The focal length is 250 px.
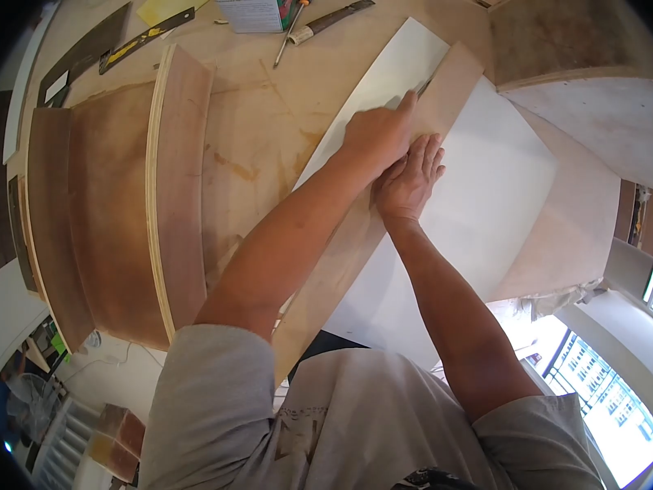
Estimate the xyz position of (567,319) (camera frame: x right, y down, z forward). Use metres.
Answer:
(2.255, 0.688, 1.443)

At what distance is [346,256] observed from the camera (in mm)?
435

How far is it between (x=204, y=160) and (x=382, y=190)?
12.03 inches

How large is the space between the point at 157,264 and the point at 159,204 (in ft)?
0.255

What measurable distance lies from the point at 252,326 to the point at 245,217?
23.2 centimetres

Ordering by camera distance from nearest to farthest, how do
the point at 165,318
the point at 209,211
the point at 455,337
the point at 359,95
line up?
the point at 455,337 < the point at 165,318 < the point at 359,95 < the point at 209,211

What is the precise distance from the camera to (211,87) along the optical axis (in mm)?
333

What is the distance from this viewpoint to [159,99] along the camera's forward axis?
213mm

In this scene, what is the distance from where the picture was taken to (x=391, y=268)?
0.484 m

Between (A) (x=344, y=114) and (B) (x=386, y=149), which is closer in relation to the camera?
(B) (x=386, y=149)

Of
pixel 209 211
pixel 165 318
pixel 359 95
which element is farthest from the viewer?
pixel 209 211

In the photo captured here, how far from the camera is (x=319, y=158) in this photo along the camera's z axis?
0.391 meters

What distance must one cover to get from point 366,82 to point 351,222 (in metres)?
0.245

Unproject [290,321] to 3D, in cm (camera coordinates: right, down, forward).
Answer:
(-7.2, 15.0, 47.3)

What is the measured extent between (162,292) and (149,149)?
18.9 centimetres

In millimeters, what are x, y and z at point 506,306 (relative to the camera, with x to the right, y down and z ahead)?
(1399, 470, 1548)

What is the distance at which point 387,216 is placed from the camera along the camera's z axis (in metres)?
0.378

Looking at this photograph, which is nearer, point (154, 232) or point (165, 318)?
point (154, 232)

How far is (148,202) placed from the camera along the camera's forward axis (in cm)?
25.1

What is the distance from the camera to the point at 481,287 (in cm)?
49.9

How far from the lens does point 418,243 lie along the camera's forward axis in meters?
0.331

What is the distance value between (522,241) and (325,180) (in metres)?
0.496
